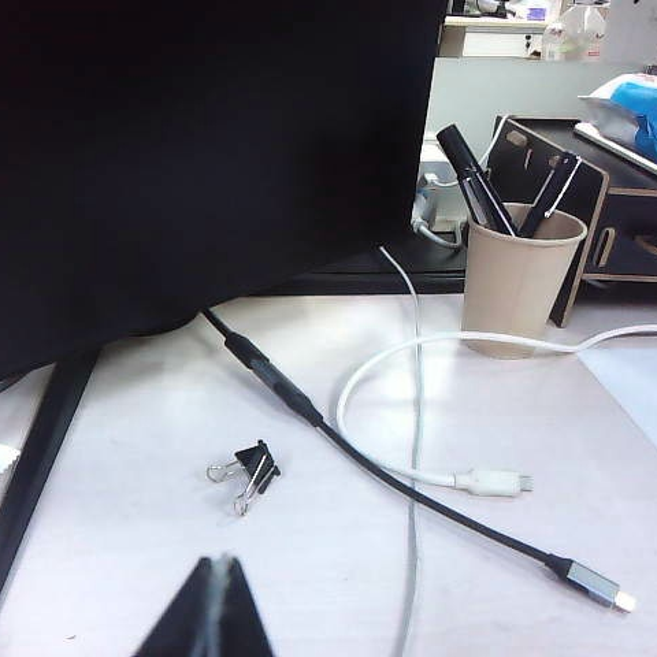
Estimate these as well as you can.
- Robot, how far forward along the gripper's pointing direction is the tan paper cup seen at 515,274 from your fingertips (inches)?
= 12.2
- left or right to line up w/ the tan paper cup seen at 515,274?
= right
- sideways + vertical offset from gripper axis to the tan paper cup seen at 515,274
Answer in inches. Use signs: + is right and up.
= 6.2, -3.4
